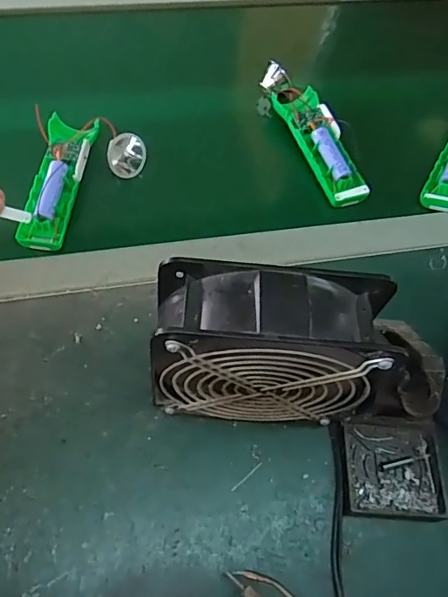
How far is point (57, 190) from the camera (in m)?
0.49
